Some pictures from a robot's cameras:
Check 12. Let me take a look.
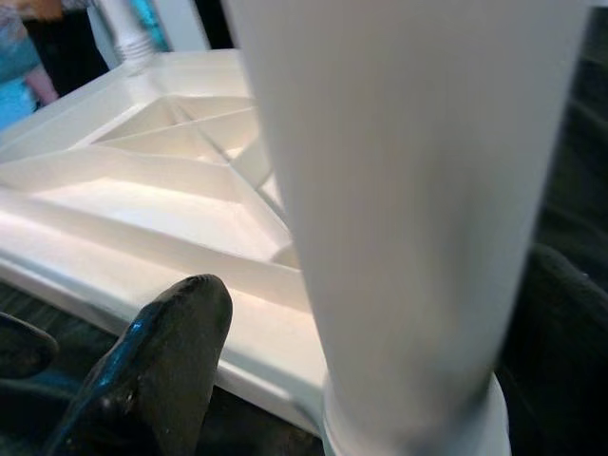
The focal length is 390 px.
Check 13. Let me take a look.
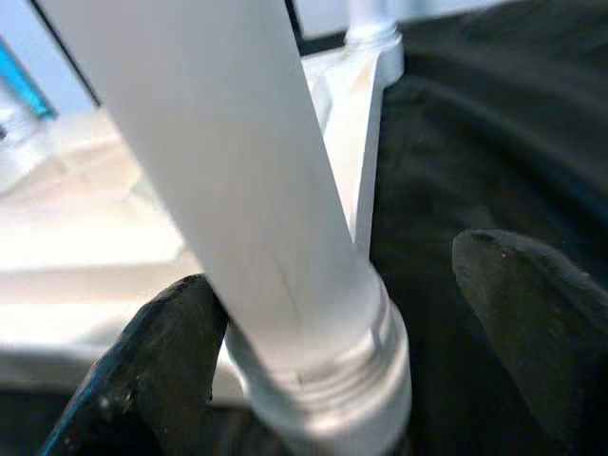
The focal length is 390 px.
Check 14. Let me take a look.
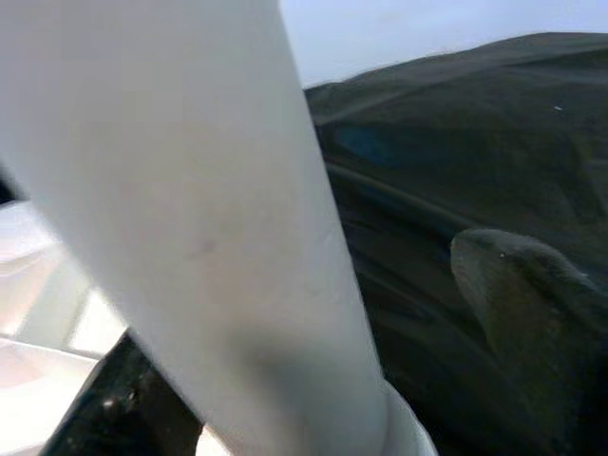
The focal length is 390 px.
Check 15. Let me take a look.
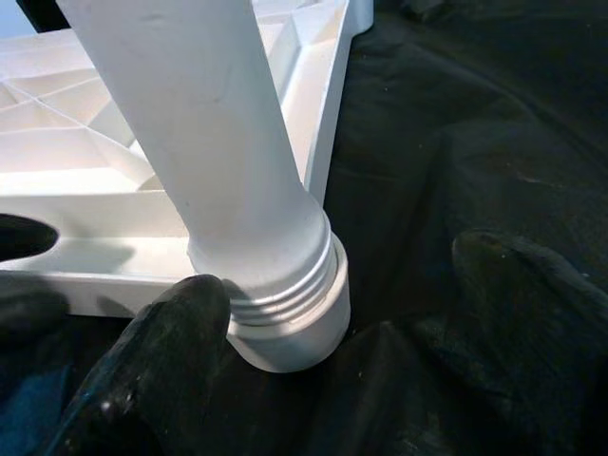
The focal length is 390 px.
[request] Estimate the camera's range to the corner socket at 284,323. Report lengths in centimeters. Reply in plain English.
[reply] The corner socket at 284,323 appears at a camera distance of 11.2cm.
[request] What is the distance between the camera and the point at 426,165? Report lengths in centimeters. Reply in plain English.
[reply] The estimated depth of the point at 426,165 from the camera is 20.0cm.
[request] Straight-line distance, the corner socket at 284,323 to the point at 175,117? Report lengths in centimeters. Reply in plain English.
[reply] Taking depth into account, the corner socket at 284,323 and the point at 175,117 are 6.5cm apart.
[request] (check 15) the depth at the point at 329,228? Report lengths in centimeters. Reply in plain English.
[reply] In camera coordinates, the point at 329,228 has a depth of 11.6cm.
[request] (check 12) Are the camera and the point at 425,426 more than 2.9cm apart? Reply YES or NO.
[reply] YES
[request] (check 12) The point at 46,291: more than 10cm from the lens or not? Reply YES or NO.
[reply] YES
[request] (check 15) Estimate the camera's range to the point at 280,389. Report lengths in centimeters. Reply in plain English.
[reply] The point at 280,389 is at a depth of 13.1cm.
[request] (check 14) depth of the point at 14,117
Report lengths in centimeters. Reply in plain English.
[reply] The point at 14,117 sits 9.4cm from the camera.
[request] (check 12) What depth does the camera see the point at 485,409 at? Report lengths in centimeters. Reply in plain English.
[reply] The depth at the point at 485,409 is 7.6cm.
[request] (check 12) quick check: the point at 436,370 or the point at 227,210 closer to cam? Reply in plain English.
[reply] Of the point at 436,370 and the point at 227,210, nearest the camera position is the point at 436,370.
